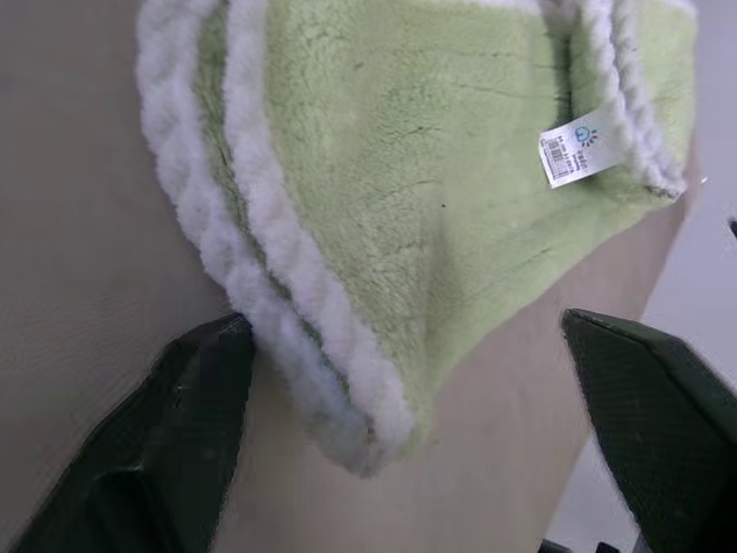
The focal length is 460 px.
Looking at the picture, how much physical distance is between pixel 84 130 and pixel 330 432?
0.067m

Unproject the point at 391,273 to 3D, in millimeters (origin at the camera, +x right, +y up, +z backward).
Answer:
(5, 1, -102)

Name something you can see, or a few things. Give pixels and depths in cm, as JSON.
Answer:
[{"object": "white tag", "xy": [574, 149], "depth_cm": 20.0}]

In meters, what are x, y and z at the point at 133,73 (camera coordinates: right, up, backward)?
(-0.040, 0.035, -0.078)

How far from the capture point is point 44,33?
72 mm

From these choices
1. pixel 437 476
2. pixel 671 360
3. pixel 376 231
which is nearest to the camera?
pixel 671 360

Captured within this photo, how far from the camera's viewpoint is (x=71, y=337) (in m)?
0.074

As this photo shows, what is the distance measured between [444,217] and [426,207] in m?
0.012

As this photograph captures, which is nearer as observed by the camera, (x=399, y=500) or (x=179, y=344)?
(x=179, y=344)

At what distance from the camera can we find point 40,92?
0.071 m

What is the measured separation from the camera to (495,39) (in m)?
0.151

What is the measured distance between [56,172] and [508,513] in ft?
0.649

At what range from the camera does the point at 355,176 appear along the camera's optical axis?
0.326ft

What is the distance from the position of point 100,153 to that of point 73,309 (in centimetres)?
2.6

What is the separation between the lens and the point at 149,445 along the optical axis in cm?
5.8

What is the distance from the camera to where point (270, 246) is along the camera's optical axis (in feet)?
0.267

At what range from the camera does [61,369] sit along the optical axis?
0.073m

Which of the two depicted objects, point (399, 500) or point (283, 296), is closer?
point (283, 296)
